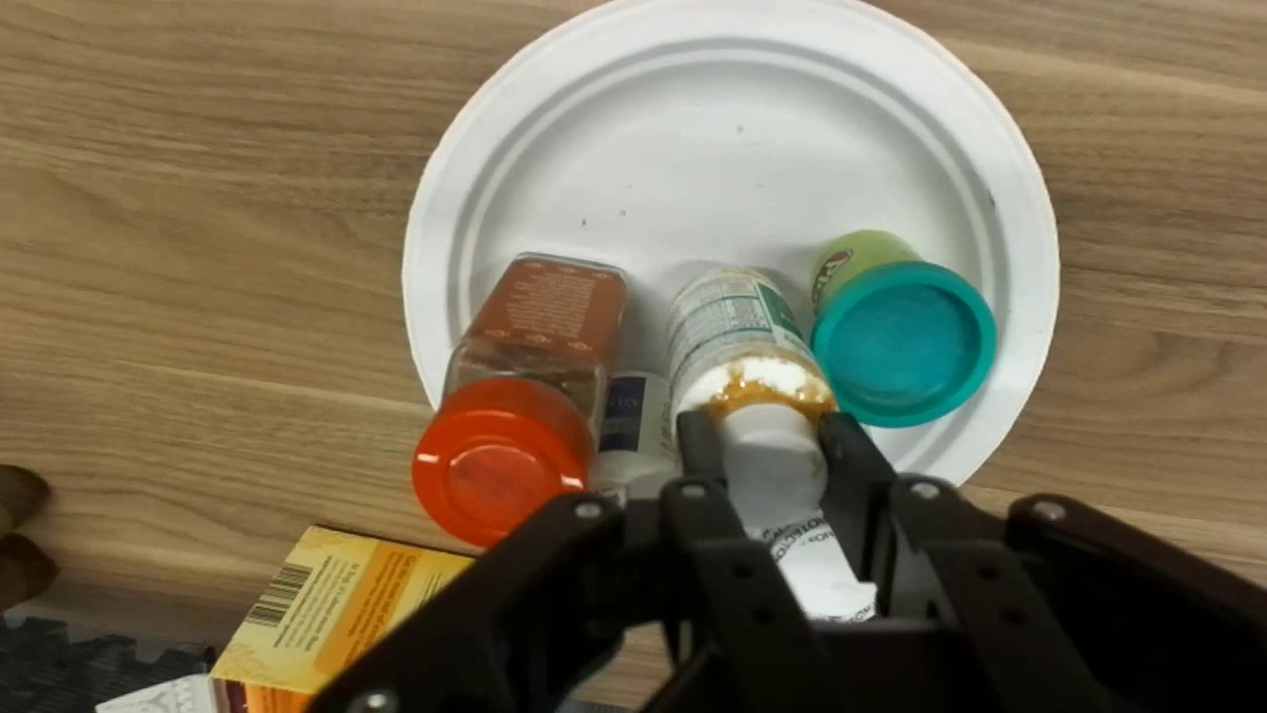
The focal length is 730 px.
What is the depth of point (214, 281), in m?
0.281
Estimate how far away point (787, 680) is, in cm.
7.5
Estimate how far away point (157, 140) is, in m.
0.256
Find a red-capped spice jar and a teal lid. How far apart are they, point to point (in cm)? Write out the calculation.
Red-capped spice jar: pixel (508, 442), depth ~ 17.1 cm
Teal lid: pixel (904, 338), depth ~ 20.7 cm
Gap in the image plane ~ 10.9 cm
Depth gap = 20.7 - 17.1 = 3.6 cm
Total distance = sqrt(gap in the image plane**2 + depth gap**2) = sqrt(10.9**2 + 3.6**2) = 11.5 cm
